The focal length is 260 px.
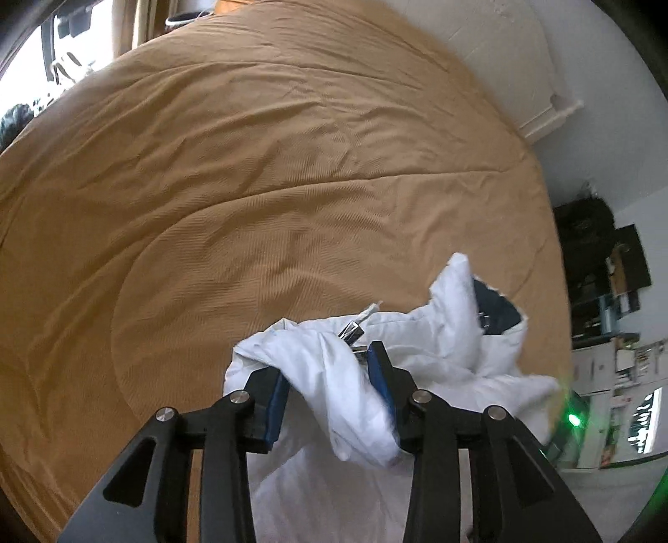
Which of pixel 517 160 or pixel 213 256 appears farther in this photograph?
pixel 517 160

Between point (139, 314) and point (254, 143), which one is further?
point (254, 143)

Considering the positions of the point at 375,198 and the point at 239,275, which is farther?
the point at 375,198

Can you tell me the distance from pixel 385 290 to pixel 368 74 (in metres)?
0.53

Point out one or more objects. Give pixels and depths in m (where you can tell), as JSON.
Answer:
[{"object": "white headboard", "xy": [501, 63]}, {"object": "metal toggle", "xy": [353, 332]}, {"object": "tan bed cover", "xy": [209, 188], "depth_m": 0.246}, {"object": "jacket", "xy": [347, 397]}]

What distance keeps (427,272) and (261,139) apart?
294 mm

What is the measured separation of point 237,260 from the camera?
242 mm

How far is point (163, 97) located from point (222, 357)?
13.88 inches

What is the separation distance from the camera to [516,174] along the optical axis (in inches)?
23.91

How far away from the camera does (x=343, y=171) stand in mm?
335

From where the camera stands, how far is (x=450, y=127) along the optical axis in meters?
0.55

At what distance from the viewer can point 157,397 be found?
16.9 centimetres

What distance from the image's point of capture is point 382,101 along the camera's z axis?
17.69 inches

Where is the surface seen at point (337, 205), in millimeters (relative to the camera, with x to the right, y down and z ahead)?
(12, -87, 314)

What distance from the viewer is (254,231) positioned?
0.26 metres

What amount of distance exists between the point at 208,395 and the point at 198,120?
32.2cm

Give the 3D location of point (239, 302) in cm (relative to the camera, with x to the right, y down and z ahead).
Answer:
(-8.4, 2.6, 23.2)

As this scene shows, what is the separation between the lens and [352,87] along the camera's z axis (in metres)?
0.42
